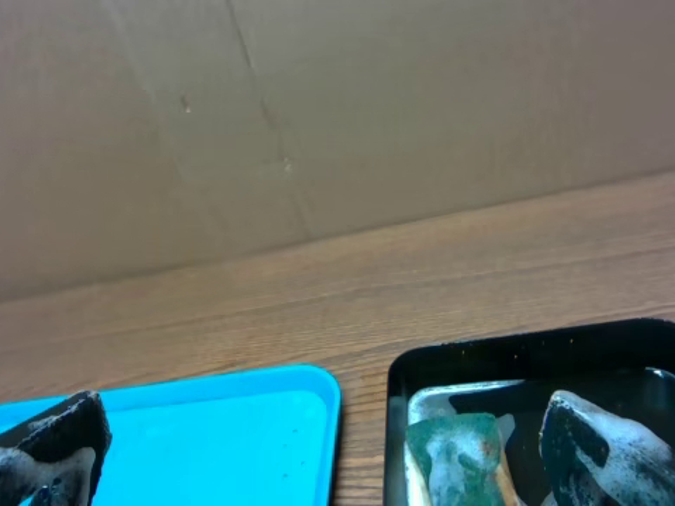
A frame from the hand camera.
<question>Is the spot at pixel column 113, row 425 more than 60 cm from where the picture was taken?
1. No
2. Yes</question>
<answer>1.</answer>
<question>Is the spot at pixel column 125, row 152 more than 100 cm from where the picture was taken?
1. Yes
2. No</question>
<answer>2.</answer>
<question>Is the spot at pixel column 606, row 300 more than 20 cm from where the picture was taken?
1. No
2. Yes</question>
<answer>2.</answer>
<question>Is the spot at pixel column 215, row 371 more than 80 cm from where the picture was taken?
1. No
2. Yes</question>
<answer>1.</answer>
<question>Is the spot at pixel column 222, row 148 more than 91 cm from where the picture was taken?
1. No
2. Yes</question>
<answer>1.</answer>
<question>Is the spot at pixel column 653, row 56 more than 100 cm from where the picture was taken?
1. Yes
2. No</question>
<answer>2.</answer>
